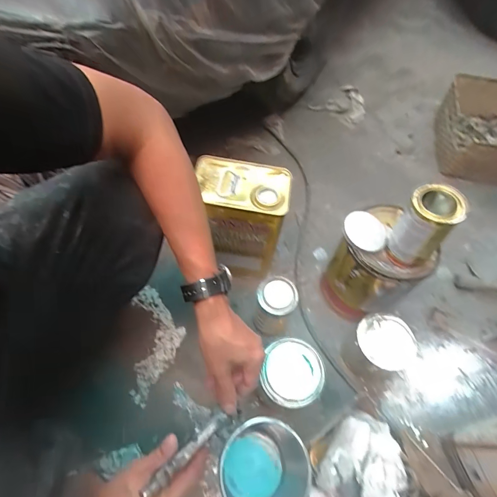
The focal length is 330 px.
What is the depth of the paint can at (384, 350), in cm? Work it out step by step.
Endpoints: (342, 346), (417, 346)
Real size ≈ 14.3 cm
Size in the image = 417 - 342 = 75 px
Distance from the camera = focal length * real size / size in the image = 330 * 14.3 / 75 = 62.9 cm
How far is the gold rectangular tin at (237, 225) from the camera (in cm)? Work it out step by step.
Endpoints: (242, 161), (242, 276)
Real size ≈ 24.0 cm
Size in the image = 276 - 161 = 115 px
Distance from the camera = focal length * real size / size in the image = 330 * 24.0 / 115 = 68.9 cm
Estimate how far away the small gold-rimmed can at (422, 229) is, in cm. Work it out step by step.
Endpoints: (455, 188), (392, 256)
Real size ≈ 14.6 cm
Size in the image = sqrt((455 - 392)^2 + (256 - 188)^2) = 93 px
Distance from the camera = focal length * real size / size in the image = 330 * 14.6 / 93 = 51.8 cm
